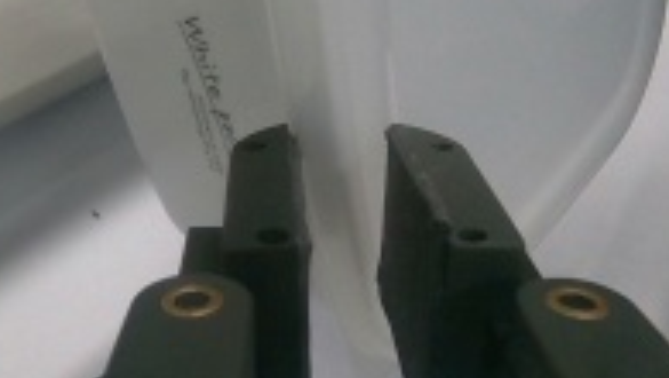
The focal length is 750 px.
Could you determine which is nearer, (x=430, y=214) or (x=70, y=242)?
(x=430, y=214)

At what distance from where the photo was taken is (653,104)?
36.5 cm

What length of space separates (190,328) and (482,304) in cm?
3.2

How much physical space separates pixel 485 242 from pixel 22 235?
0.173 metres

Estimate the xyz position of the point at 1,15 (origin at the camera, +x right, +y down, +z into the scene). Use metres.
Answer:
(-0.113, -0.059, 0.248)

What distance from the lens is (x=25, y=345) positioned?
0.641 ft

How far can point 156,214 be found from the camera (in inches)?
9.26

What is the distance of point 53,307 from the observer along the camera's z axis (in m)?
0.204

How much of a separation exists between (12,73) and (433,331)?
19.5 cm

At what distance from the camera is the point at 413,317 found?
90mm

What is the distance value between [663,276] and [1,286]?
0.236 meters

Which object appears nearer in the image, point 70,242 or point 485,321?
point 485,321

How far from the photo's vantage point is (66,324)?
0.665 ft

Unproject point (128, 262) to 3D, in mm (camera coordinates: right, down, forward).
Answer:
(-62, 22, 221)

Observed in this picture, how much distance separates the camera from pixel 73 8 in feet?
0.855

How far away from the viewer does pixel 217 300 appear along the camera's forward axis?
7.4 centimetres

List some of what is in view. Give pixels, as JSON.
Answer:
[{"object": "container", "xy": [389, 5]}]
